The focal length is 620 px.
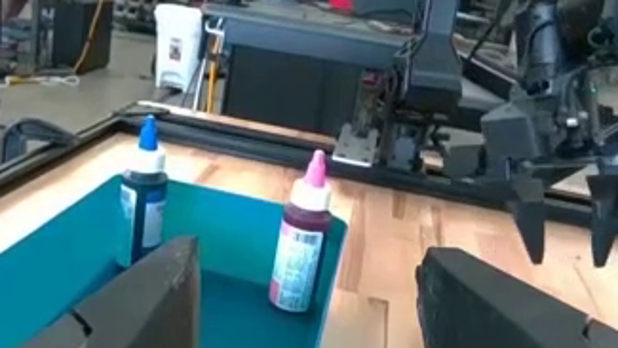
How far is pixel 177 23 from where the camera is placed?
3.221m

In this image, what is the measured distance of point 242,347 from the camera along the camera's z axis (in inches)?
15.86

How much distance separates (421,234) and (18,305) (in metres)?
0.377

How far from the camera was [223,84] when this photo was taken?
119.4 centimetres

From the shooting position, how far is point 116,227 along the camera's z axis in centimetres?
45.4

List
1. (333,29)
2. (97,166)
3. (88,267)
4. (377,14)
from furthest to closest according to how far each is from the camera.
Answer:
(377,14), (333,29), (97,166), (88,267)

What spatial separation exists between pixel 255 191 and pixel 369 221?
123 mm

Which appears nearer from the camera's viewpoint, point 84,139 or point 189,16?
point 84,139

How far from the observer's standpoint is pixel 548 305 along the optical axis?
0.082 meters

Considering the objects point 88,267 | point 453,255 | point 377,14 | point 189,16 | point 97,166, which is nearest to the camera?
point 453,255

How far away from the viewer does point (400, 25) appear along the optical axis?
43.82 inches

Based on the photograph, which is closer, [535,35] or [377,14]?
[535,35]

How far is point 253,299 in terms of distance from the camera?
0.455 meters

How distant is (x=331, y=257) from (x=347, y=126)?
380 mm

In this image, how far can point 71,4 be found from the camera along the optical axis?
10.818 feet

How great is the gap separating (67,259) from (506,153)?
0.336 meters

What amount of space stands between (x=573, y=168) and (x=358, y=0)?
798 mm

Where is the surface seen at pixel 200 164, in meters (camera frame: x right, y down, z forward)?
(-0.123, -0.011, 0.682)

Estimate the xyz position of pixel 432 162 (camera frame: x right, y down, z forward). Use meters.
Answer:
(0.145, -0.014, 0.751)

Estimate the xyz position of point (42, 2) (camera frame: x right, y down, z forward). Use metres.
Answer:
(-1.476, -0.946, 3.265)

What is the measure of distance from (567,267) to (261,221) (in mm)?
307

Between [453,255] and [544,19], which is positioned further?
[544,19]

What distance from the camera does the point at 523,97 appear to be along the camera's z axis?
49.4 cm
